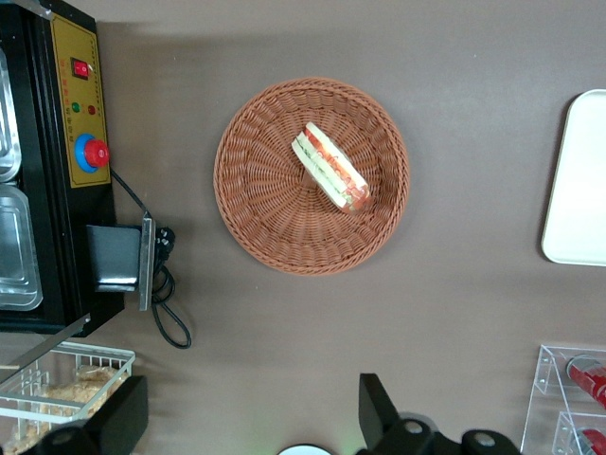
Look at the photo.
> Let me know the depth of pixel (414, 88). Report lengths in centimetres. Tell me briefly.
Pixel (414, 88) is at a depth of 56 centimetres.
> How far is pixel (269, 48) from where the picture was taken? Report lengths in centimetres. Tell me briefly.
Measured from the camera, pixel (269, 48) is 57 centimetres away.
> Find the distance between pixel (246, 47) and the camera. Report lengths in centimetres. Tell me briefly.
From where the picture was taken, pixel (246, 47) is about 57 centimetres away.
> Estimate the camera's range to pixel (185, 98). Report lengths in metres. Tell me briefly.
Pixel (185, 98) sits 0.59 metres from the camera.
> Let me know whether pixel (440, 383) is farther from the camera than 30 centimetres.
Yes
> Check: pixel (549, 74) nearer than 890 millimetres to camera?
Yes
